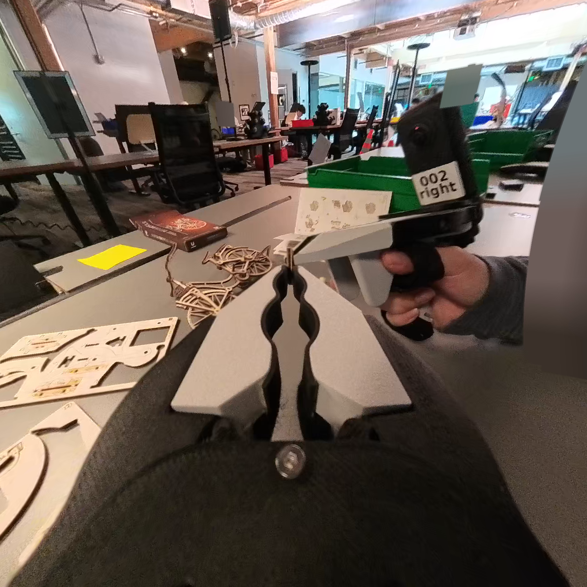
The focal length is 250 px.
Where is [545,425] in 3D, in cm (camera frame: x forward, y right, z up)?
(17.3, 17.7, -9.3)

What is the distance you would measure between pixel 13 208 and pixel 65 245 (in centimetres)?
43.8

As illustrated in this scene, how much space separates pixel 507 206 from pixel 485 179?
0.200 m

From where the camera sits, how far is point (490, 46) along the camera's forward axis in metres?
4.698

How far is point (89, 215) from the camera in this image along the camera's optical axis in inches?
123.43

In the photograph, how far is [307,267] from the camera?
0.374 meters

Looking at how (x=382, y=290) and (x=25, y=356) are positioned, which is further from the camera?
(x=25, y=356)

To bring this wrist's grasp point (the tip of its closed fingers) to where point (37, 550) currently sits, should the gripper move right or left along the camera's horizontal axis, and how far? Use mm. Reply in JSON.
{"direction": "left", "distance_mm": 46}

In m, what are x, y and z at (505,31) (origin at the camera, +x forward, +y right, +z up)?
(4.517, 3.889, 4.802)

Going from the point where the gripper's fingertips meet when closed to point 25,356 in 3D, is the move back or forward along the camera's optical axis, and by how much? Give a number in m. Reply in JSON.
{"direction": "forward", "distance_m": 0.096}

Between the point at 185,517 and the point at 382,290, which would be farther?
the point at 382,290

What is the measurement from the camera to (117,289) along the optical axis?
348mm

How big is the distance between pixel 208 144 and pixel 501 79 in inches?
153.70

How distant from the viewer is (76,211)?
131.55 inches

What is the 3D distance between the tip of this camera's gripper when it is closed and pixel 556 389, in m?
0.230

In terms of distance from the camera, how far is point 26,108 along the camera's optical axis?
4.290m

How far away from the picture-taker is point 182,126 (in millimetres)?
1784

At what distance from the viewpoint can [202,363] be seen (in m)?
0.076

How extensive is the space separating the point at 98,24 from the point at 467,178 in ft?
26.257

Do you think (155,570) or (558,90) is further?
(558,90)

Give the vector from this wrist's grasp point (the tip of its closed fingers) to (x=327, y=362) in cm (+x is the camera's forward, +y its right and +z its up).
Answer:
(-7.6, 1.0, -3.7)

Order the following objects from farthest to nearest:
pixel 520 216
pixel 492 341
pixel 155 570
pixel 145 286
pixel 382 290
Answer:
pixel 520 216, pixel 145 286, pixel 492 341, pixel 382 290, pixel 155 570

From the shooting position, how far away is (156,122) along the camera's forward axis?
1659 millimetres

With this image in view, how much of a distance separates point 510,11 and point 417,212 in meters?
7.458

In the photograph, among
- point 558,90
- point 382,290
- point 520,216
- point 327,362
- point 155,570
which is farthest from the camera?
point 558,90

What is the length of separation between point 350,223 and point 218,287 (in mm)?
264

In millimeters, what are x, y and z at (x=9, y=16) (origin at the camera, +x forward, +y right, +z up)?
(3717, -4289, 4187)
